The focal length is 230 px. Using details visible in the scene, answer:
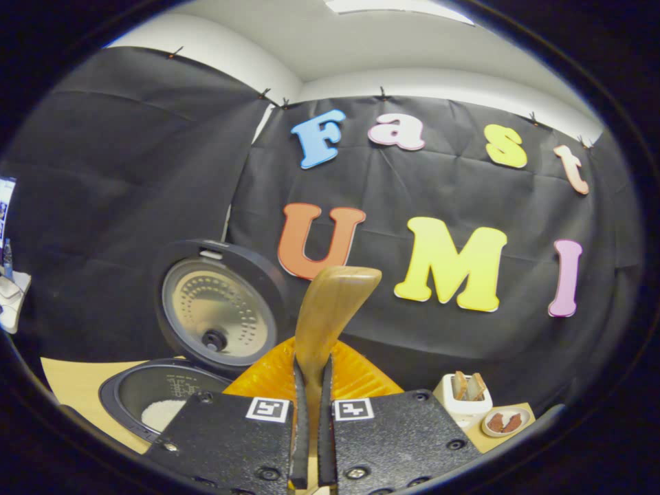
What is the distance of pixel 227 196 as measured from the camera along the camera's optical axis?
0.861 metres

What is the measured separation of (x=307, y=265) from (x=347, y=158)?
500 mm

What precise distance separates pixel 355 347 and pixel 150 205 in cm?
99.7

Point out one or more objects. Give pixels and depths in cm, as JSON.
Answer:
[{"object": "wooden spoon", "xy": [328, 309], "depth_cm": 9.9}]

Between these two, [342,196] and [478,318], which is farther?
[342,196]

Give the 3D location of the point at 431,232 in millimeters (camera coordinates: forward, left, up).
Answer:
(681, -340, 59)

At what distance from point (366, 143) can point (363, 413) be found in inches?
37.35

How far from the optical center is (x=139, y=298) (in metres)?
0.631

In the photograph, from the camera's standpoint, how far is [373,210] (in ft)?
2.444

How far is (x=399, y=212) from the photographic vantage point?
2.371 ft

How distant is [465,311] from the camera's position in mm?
579

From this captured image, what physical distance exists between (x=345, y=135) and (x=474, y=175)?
22.14 inches

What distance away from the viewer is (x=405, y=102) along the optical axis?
80.7 centimetres

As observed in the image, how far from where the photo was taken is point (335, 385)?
0.086 metres

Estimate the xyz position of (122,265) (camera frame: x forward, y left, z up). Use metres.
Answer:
(0.570, 0.807, -0.074)

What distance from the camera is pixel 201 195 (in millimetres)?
850

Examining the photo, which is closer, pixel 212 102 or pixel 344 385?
pixel 344 385

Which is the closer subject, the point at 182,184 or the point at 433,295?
the point at 433,295
